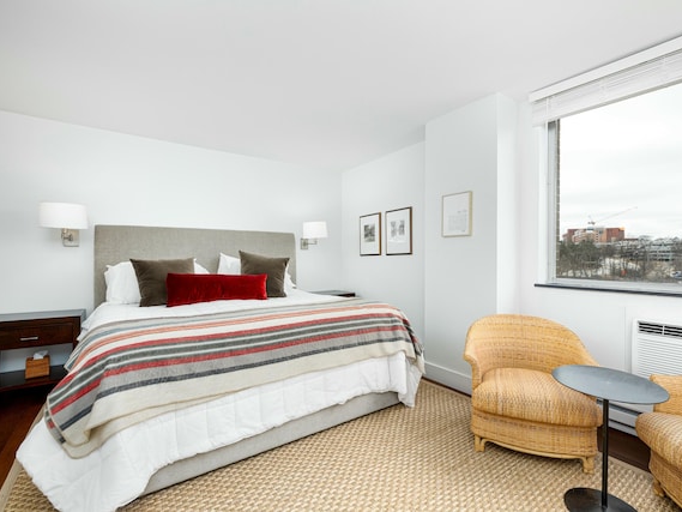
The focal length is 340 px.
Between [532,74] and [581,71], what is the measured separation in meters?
0.33

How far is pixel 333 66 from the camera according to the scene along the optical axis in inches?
94.6

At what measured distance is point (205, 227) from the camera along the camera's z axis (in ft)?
13.5

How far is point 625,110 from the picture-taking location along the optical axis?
7.99 feet

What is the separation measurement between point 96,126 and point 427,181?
3336 millimetres

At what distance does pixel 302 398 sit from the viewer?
2150 mm

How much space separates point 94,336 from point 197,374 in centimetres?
66

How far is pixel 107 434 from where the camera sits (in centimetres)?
150

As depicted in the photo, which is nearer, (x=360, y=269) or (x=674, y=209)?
(x=674, y=209)

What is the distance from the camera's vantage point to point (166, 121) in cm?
334

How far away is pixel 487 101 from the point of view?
2.83m

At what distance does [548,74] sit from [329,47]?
1.64 meters

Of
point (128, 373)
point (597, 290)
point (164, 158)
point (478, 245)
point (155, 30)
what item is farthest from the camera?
point (164, 158)

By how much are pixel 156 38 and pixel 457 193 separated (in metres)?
2.48

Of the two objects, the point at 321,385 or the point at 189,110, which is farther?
the point at 189,110

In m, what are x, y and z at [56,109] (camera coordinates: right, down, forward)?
(-2.50, -1.29, 3.10)

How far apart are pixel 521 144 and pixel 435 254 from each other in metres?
1.21

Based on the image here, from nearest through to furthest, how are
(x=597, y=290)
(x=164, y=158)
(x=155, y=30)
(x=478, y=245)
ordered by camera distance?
(x=155, y=30)
(x=597, y=290)
(x=478, y=245)
(x=164, y=158)

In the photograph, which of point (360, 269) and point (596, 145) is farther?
point (360, 269)

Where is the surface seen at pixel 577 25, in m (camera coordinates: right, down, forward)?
(1.37, -1.33, 1.95)

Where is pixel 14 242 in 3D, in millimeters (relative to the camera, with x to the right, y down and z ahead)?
(-2966, -120, 3215)

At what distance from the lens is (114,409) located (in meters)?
1.52

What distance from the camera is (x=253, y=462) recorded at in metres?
2.02
